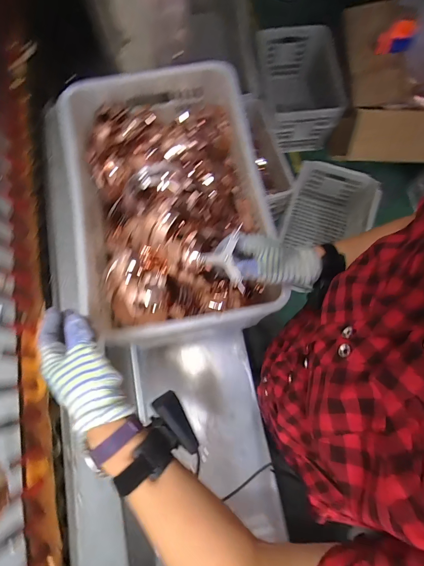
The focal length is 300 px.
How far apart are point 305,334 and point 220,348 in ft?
1.314

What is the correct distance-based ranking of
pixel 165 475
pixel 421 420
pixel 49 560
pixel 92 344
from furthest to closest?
pixel 49 560 > pixel 92 344 > pixel 165 475 > pixel 421 420

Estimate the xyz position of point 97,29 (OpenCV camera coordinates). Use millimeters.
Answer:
(-222, -493, 591)

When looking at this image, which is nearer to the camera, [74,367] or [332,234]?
[74,367]

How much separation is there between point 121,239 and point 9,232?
20.0 centimetres

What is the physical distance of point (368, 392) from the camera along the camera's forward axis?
9.85 inches

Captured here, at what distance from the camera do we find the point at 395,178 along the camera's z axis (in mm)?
1527

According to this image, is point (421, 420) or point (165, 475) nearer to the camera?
point (421, 420)

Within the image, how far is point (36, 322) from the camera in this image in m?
0.599

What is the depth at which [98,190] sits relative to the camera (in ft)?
2.014

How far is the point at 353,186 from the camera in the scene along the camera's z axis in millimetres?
1411

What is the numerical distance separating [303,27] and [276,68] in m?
0.254

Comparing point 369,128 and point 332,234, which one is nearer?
point 369,128

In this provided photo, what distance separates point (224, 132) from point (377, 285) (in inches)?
21.06

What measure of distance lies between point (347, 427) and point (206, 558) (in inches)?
6.42

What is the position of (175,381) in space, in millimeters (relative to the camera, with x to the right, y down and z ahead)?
(-124, 332, 1028)

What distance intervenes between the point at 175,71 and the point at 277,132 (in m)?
1.046

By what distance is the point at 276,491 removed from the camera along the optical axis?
687mm

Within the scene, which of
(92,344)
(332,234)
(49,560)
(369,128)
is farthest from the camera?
(332,234)

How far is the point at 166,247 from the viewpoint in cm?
54.9

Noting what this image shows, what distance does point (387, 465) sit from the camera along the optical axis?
0.208 metres

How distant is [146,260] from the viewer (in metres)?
0.564

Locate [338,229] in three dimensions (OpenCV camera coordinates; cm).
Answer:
(66.1, -27.8, 158.9)
